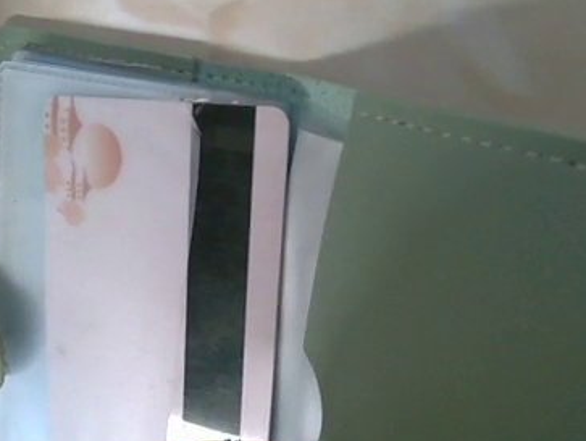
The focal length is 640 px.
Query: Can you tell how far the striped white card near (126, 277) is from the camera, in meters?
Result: 0.122 m
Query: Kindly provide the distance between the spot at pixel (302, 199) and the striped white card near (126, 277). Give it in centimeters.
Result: 4.0 cm
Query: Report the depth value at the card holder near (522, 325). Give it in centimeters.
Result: 8.5 cm
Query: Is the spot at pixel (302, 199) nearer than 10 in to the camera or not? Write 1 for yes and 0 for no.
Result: 1
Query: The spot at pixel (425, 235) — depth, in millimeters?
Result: 93 mm
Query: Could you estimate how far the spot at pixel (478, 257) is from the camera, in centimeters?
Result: 8.8 cm
